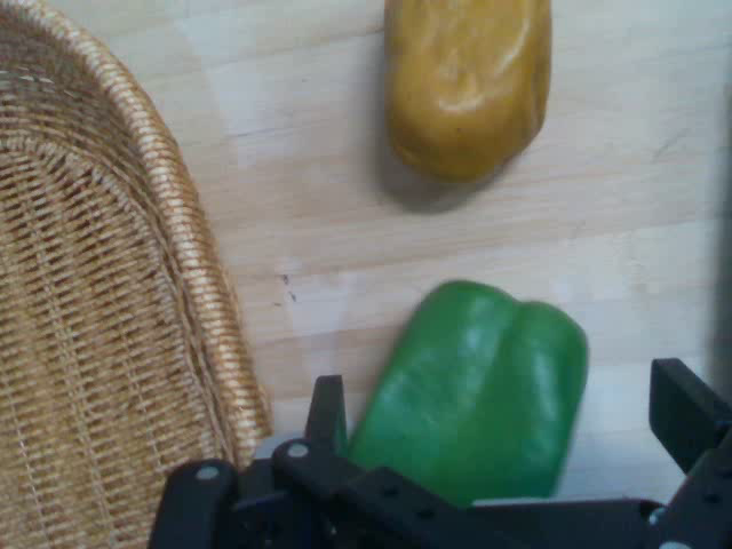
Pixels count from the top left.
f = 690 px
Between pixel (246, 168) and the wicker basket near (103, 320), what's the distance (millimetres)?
89 mm
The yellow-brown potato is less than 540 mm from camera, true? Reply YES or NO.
YES
